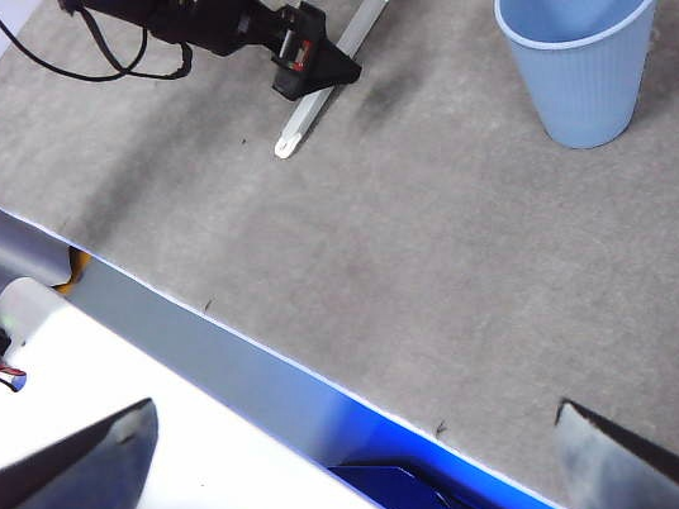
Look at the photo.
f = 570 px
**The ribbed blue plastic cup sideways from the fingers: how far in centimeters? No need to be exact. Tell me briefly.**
Approximately 11 cm right.

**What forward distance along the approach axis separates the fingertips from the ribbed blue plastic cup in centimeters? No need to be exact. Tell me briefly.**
19 cm along the approach axis.

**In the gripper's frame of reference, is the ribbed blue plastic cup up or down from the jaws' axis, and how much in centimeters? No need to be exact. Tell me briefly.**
Estimate: 9 cm up.

